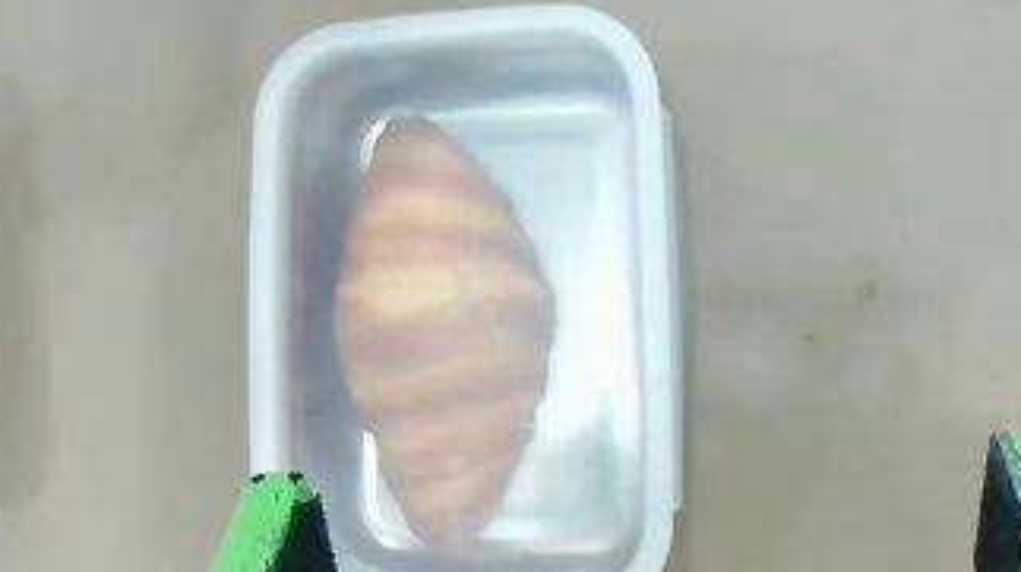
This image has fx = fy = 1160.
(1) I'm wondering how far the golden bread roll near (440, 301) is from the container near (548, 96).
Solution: About 8.7 cm
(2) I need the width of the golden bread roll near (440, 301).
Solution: About 7.1 cm
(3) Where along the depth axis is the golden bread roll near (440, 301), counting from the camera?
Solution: About 35.8 cm
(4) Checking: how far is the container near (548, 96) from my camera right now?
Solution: About 40.2 cm
